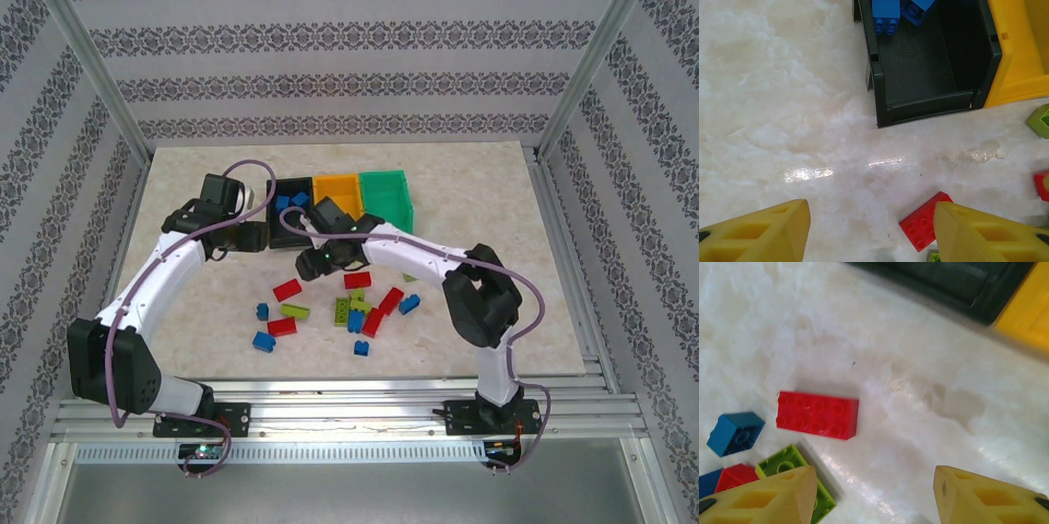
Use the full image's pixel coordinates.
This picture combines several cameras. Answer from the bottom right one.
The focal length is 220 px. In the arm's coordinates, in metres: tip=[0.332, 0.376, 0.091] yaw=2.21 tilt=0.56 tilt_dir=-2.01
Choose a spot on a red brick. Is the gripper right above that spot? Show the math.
Red brick: at (817, 415)
Going straight down, the gripper lands at: (903, 444)
Offset right in the image ≈ -0.063 m
Offset up in the image ≈ 0.023 m
Image right, in the arm's axes = (cos(yaw), sin(yaw)) = (cos(2.21), sin(2.21)) = (-0.597, 0.803)
Image up, in the arm's axes = (-sin(yaw), cos(yaw)) = (-0.803, -0.597)
Move = offset right × image right + offset up × image up = -0.063 × (-0.597, 0.803) + 0.023 × (-0.803, -0.597) = (0.019, -0.064) m
New position = tip + move = (0.332, 0.376) + (0.019, -0.064) = (0.351, 0.312) m
Distance to move = √(0.019² + (-0.064)²) = 0.067 m
Lined up (within 0.02 m)? 0.067 ≥ 0.02, so no
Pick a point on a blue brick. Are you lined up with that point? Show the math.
Blue brick: at (736, 433)
Going straight down, the gripper lands at: (903, 444)
Offset right in the image ≈ -0.137 m
Offset up in the image ≈ 0.007 m
Image right, in the arm's axes = (cos(yaw), sin(yaw)) = (cos(2.21), sin(2.21)) = (-0.597, 0.803)
Image up, in the arm's axes = (-sin(yaw), cos(yaw)) = (-0.803, -0.597)
Move = offset right × image right + offset up × image up = -0.137 × (-0.597, 0.803) + 0.007 × (-0.803, -0.597) = (0.076, -0.114) m
New position = tip + move = (0.332, 0.376) + (0.076, -0.114) = (0.408, 0.262) m
Distance to move = √(0.076² + (-0.114)²) = 0.137 m
Lined up (within 0.02 m)? 0.137 ≥ 0.02, so no
